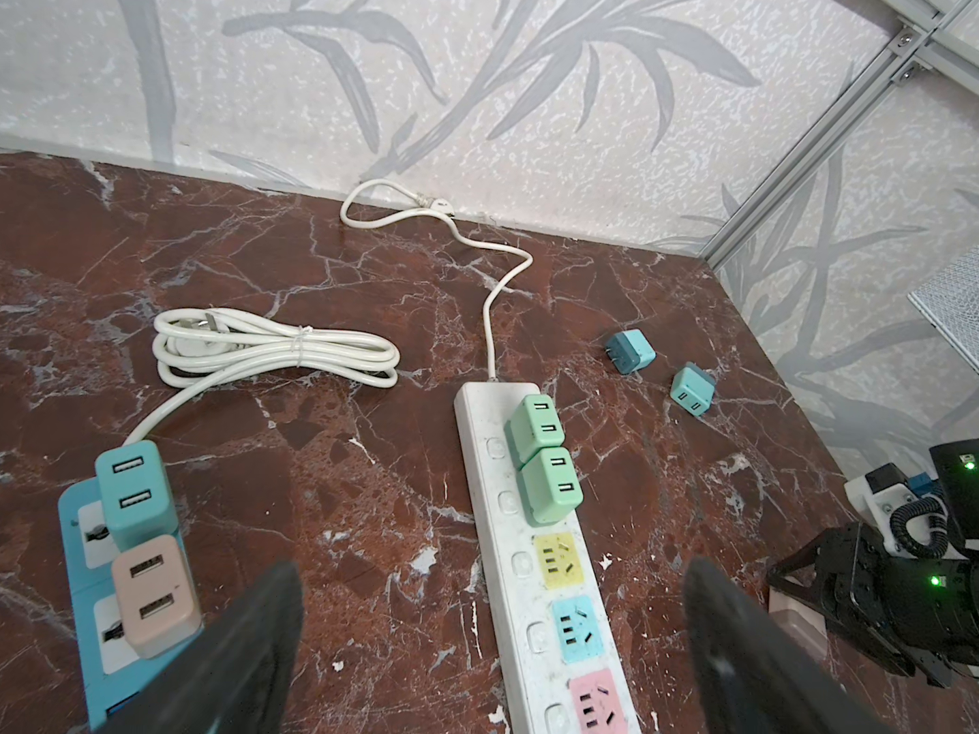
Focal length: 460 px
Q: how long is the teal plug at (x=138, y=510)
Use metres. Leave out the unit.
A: 0.047
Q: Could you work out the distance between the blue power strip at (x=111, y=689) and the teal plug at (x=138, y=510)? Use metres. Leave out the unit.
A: 0.078
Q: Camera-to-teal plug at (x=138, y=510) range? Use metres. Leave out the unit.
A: 0.227
